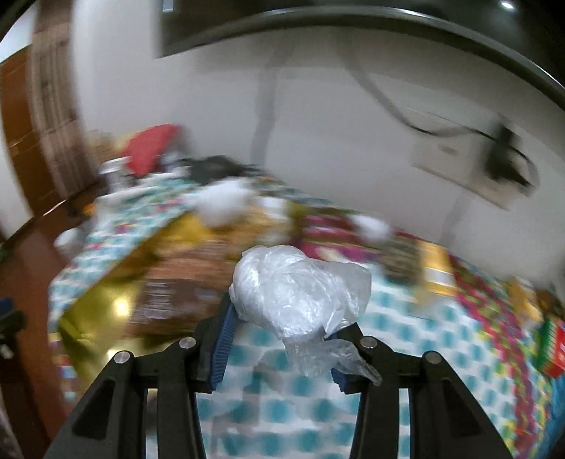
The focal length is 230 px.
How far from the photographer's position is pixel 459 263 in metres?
0.291

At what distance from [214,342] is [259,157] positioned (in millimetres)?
445

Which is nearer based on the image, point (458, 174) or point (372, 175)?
point (458, 174)

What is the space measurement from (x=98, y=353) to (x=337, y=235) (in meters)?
0.364

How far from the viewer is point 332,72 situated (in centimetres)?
28.6

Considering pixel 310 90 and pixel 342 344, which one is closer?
pixel 342 344

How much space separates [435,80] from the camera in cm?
20.4

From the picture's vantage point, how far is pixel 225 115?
46.0cm

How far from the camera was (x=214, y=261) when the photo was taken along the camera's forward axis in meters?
0.216

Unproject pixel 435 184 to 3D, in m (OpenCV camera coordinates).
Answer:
(0.235, -0.071, 0.286)

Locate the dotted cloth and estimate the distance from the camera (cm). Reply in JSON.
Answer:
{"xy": [300, 393], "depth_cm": 16.9}

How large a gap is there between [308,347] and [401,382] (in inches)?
1.54

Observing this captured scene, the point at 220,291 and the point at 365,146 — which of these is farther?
the point at 365,146

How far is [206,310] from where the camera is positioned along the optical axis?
0.171 metres

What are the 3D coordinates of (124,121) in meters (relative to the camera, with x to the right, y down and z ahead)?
(-0.741, -0.526, 0.793)

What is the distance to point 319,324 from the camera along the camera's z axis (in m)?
0.079

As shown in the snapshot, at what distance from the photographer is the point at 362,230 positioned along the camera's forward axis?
0.315 m

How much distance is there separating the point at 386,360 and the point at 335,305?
30 millimetres
